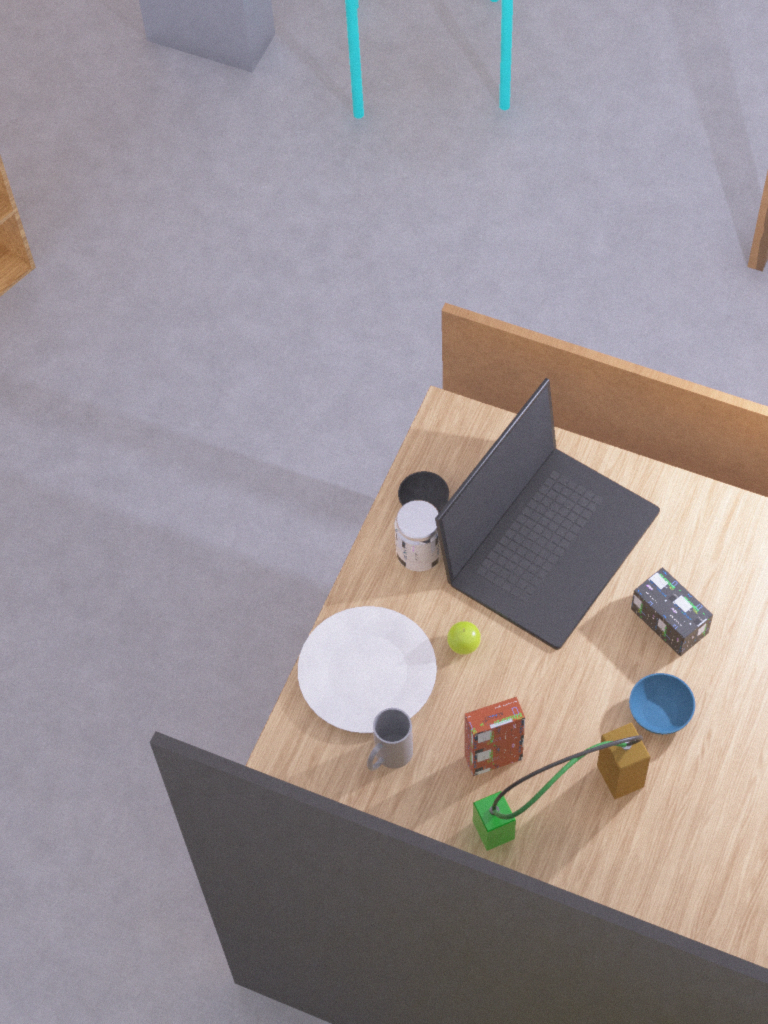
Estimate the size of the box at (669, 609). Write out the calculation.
Real size ~ 14.4 cm
Opposite edges: (642, 583), (700, 639)
Size in pixels = sqrt((700 - 642)**2 + (639 - 583)**2) = 81 px
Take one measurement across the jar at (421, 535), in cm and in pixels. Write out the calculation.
Real size ~ 7.7 cm
Opposite edges: (395, 537), (437, 534)
Size in pixels = sqrt((437 - 395)**2 + (537 - 534)**2) = 42 px
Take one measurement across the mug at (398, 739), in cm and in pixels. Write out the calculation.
Real size ~ 6.5 cm
Opposite edges: (374, 739), (412, 739)
Size in pixels = 412 - 374 = 38 px
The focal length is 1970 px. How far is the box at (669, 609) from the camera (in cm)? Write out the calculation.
Depth = focal length * real size / size in pixels = 1970 * 14.4 / 81 = 350.2 cm
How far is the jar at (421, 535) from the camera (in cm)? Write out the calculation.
Depth = focal length * real size / size in pixels = 1970 * 7.7 / 42 = 361.2 cm
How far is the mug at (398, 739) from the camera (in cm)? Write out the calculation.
Depth = focal length * real size / size in pixels = 1970 * 6.5 / 38 = 337.0 cm
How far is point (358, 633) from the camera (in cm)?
355.9
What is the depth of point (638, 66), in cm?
516.4
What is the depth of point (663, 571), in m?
3.521
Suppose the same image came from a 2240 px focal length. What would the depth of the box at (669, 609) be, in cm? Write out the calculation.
Depth = focal length * real size / size in pixels = 2240 * 14.4 / 81 = 398.2 cm
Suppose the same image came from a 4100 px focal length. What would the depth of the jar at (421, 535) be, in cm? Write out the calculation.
Depth = focal length * real size / size in pixels = 4100 * 7.7 / 42 = 751.7 cm
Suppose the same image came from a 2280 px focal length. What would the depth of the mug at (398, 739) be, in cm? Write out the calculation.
Depth = focal length * real size / size in pixels = 2280 * 6.5 / 38 = 390.0 cm
